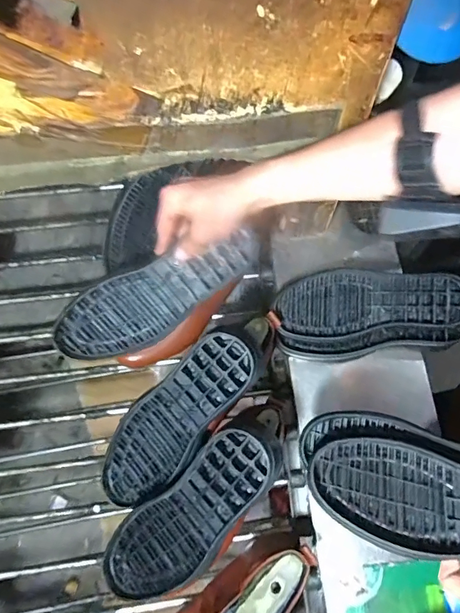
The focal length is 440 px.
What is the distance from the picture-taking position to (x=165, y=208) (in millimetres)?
499

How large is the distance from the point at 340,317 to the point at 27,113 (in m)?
0.469

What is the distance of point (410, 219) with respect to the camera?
1.174 feet

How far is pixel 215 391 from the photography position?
55.9 centimetres

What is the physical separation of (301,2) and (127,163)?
242 mm

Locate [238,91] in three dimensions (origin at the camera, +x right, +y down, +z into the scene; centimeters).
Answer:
(1.0, -19.8, 40.3)

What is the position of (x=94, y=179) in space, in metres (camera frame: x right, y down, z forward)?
(-0.150, -0.144, 0.515)

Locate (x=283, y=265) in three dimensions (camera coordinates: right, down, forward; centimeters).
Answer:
(9.4, -6.8, 72.6)

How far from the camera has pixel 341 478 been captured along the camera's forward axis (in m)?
0.476

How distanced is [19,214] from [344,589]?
858mm

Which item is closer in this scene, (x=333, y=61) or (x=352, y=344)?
(x=333, y=61)

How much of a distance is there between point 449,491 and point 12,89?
56.4cm

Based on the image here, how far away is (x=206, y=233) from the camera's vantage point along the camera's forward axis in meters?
0.482

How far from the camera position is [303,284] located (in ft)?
2.157

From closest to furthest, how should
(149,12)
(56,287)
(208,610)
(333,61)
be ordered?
(149,12)
(333,61)
(208,610)
(56,287)

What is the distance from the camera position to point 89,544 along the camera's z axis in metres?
1.401

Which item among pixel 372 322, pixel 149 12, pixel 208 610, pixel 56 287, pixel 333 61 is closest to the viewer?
pixel 149 12

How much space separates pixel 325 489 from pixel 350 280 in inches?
12.26

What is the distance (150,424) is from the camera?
23.81 inches

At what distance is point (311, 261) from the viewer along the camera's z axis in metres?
0.728

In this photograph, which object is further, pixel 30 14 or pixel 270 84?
pixel 270 84

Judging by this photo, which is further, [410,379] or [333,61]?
[410,379]

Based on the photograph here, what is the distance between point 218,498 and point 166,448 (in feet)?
0.373
